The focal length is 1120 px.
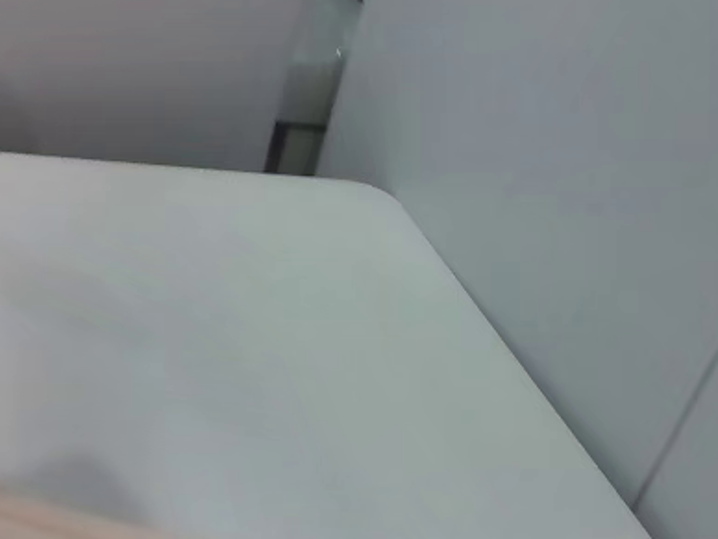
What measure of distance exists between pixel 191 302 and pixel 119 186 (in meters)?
0.117

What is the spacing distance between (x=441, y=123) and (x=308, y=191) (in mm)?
90

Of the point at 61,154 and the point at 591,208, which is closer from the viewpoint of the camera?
the point at 591,208

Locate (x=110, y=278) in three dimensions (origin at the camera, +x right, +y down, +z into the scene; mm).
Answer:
(-122, 4, 543)

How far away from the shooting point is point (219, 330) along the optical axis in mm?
529

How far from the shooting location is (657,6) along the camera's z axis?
19.92 inches

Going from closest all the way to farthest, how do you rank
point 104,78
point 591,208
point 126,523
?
point 126,523 → point 591,208 → point 104,78

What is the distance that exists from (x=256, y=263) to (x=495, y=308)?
129 mm

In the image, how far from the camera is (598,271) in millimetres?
523

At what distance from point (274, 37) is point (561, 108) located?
24.9 centimetres

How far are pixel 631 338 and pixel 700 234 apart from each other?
0.059 m

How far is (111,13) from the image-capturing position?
26.78 inches

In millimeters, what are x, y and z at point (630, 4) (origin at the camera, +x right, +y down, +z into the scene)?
(121, -119, 523)

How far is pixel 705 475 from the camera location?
0.450 m

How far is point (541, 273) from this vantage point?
566 mm

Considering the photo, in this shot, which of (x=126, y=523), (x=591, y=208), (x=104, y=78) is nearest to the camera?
(x=126, y=523)

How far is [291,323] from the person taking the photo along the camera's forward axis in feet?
1.806

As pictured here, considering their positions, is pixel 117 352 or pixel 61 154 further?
pixel 61 154

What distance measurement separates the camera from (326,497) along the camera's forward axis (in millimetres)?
445

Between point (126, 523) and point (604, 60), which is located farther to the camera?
point (604, 60)

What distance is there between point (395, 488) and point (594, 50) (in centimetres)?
23.0

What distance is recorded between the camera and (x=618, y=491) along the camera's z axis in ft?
1.641

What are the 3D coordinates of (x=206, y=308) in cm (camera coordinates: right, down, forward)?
(-7.4, 1.9, 54.2)
